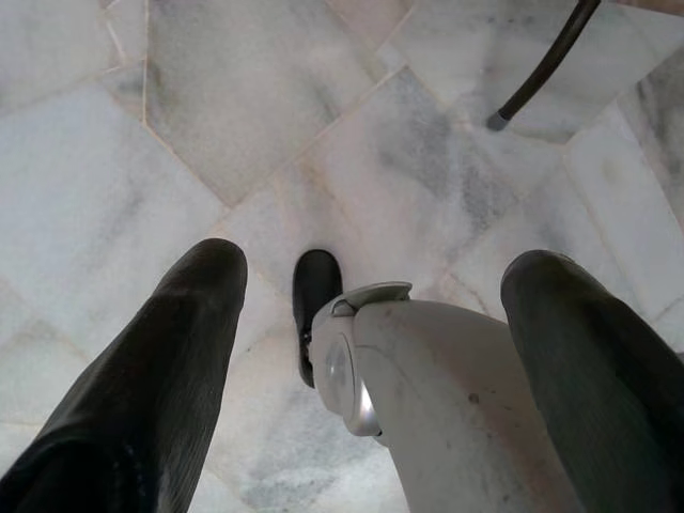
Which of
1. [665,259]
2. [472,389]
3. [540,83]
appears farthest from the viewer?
[665,259]

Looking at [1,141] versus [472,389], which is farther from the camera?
[1,141]

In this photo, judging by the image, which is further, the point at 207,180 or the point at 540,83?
the point at 207,180

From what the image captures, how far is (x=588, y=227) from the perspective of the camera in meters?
0.670

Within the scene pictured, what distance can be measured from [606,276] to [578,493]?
71.0 cm

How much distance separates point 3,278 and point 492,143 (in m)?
0.719

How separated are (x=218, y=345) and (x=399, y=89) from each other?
62.1cm

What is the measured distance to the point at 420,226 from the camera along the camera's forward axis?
0.641m

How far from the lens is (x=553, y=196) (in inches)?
26.08

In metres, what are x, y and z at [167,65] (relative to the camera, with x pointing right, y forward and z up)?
(-0.247, 0.601, 0.263)

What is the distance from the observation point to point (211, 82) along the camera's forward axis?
60.8 cm

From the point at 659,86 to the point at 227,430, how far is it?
844mm

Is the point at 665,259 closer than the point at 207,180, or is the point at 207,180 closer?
the point at 207,180

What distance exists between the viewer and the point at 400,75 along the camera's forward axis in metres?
0.634

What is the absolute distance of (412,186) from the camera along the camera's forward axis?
63.9 cm

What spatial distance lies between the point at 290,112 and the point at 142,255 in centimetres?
28.9

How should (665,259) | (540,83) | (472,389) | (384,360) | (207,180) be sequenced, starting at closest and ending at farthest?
(472,389)
(384,360)
(540,83)
(207,180)
(665,259)

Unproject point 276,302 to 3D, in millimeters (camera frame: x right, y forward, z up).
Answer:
(-97, 621, -69)

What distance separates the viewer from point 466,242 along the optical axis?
2.128 feet

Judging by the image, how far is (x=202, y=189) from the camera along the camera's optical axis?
1.998 ft

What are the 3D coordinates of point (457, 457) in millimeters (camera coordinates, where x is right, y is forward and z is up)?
(34, 129, -61)

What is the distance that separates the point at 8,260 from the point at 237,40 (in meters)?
0.439

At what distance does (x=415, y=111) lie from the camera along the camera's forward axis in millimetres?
638
